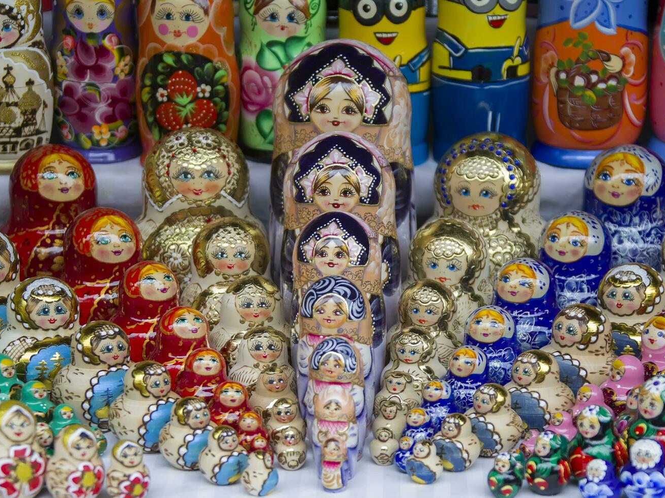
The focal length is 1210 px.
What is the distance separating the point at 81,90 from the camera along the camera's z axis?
11.0 ft

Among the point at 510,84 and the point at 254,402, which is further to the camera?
the point at 510,84

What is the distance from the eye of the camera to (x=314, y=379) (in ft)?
7.92

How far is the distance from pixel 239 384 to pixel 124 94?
1.20 m

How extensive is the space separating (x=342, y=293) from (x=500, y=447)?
0.46m

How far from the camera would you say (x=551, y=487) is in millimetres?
2343

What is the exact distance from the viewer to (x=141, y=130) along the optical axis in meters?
3.37

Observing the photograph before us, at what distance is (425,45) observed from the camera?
335 centimetres

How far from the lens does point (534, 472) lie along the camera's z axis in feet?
7.68

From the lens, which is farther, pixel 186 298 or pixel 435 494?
pixel 186 298

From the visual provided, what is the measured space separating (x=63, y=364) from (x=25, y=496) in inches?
17.7

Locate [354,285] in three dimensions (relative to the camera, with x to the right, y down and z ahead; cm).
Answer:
(4, 7, 248)

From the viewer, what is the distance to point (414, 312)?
2717mm

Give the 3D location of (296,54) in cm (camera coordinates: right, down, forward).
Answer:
(-10, -52, 325)

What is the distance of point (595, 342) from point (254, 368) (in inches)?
29.4

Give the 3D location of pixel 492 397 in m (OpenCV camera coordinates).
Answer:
(0.33, 0.30, 2.47)

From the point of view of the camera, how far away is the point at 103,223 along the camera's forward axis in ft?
9.36

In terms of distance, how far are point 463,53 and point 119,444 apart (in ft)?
5.03

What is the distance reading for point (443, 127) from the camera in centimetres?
342

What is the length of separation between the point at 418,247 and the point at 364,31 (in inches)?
28.0

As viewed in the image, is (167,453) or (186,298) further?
(186,298)
